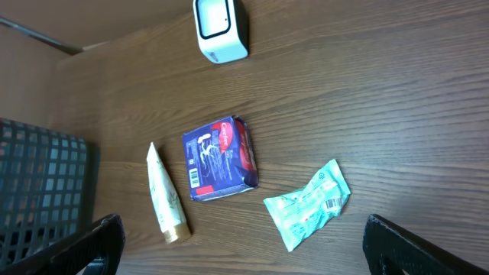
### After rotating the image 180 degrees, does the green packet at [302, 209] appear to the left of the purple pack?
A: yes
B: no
A

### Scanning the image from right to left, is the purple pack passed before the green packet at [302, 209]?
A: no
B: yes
A

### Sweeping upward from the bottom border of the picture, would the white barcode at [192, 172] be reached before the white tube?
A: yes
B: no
B

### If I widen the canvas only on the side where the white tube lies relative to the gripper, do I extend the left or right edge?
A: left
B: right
A

